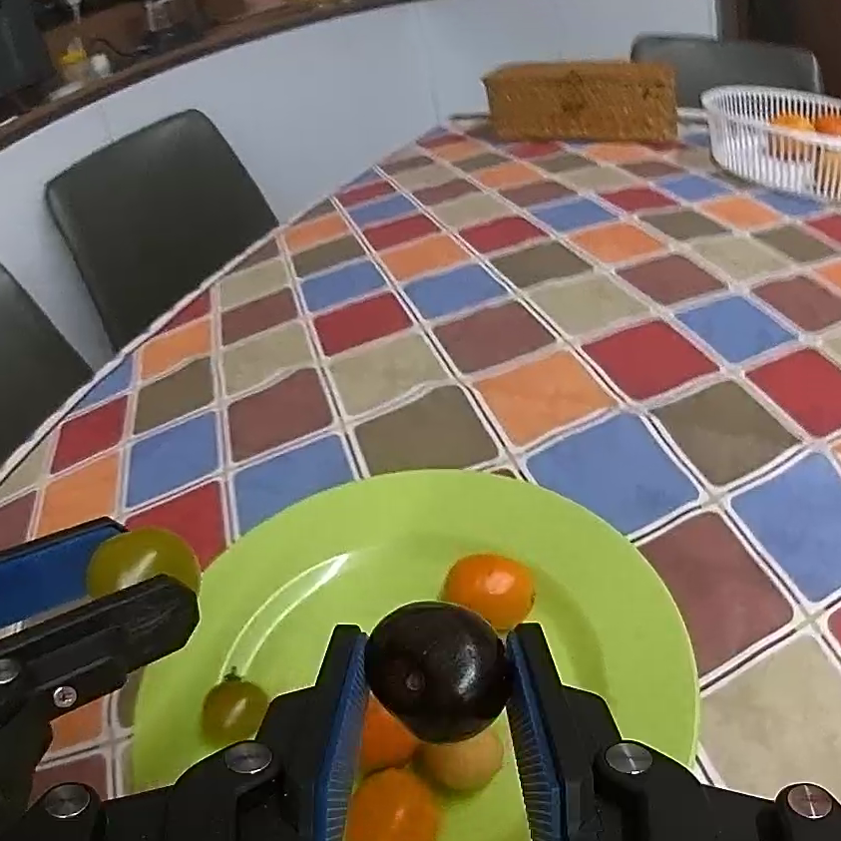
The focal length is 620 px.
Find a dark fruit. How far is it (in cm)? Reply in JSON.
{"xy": [435, 663], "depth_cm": 10.8}
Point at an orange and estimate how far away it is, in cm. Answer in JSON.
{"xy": [485, 583], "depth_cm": 23.0}
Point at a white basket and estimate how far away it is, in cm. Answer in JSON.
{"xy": [812, 164], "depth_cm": 49.9}
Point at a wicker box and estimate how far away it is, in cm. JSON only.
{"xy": [613, 97], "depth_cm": 65.3}
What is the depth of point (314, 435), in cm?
36.2
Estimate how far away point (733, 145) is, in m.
0.56
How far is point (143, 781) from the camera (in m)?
0.20
